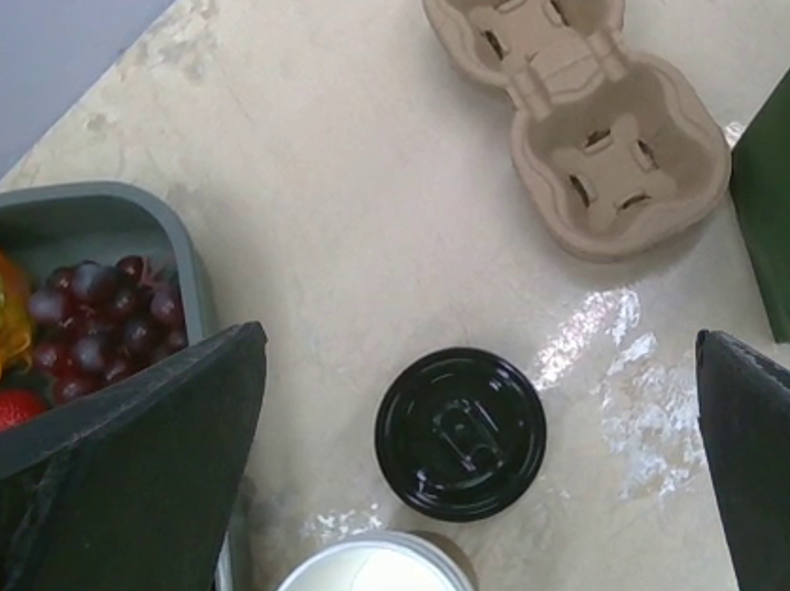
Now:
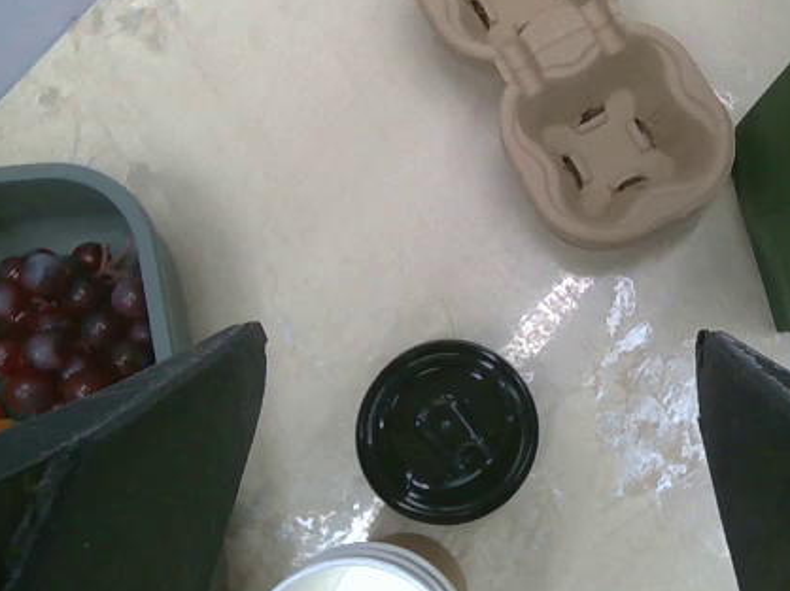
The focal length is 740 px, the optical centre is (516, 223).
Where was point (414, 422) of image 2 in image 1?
[430, 425]
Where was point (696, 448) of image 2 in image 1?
[698, 453]
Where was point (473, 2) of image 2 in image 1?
[487, 34]
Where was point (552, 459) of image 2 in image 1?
[560, 463]
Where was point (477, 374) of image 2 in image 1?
[489, 380]
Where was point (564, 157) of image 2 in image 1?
[571, 177]
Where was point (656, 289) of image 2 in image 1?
[659, 302]
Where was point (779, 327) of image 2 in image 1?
[777, 338]
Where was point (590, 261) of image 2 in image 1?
[596, 274]
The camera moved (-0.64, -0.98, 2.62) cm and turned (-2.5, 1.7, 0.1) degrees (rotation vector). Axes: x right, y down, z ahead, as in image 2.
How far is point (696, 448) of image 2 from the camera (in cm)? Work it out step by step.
Match in image 1: (698, 453)
Lens distortion: small
Without the rotation = (698, 453) rotated by (2.5, -1.7, -0.1) degrees = (673, 416)
Shift in y = 416 - 448 = -32 px
Pixels from centre = 416 - 223 = 193 px
Depth = (focal length * move down - pixels from centre * move ahead) / shift = (740 * (-0.98) - 193 * 2.62) / (-32) = (-725.2 - 505.66) / (-32) = -1230.86 / (-32) = 38.5 cm
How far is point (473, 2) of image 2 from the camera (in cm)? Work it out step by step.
Match in image 1: (487, 34)
Lens distortion: small
Without the rotation = (487, 34) rotated by (2.5, -1.7, -0.1) degrees = (464, -1)
Shift in x = 464 - 473 = -9 px, too small to triangulate
Depth ≈ 42.4 cm
